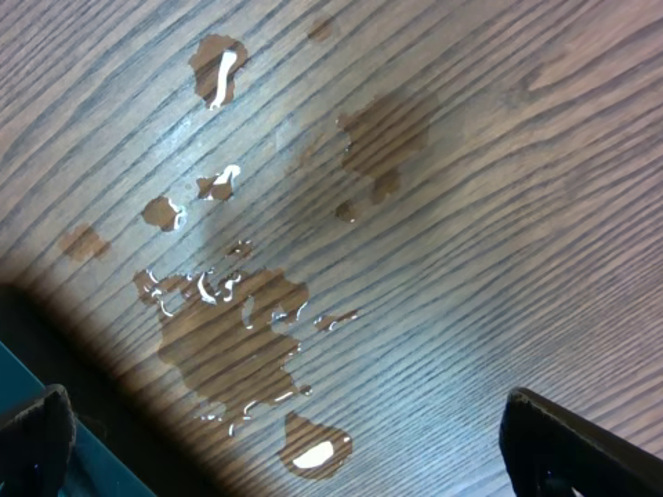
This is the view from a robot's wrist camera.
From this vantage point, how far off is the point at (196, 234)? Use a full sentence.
The point at (196, 234) sits 20.6 centimeters from the camera.
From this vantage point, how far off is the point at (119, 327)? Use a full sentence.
The point at (119, 327) sits 21.4 centimeters from the camera.
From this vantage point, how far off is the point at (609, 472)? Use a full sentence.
The point at (609, 472) sits 6.9 centimeters from the camera.
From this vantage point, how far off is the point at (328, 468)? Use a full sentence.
The point at (328, 468) sits 24.2 centimeters from the camera.
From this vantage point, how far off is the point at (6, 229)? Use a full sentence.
The point at (6, 229) sits 19.7 centimeters from the camera.
